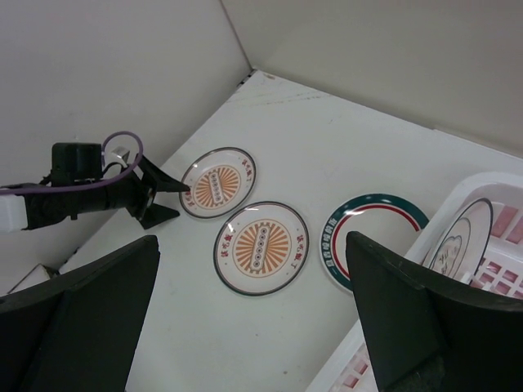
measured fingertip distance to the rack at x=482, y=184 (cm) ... 33.4
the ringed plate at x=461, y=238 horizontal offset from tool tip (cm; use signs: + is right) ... +24.0
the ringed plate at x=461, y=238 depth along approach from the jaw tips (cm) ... 12.4
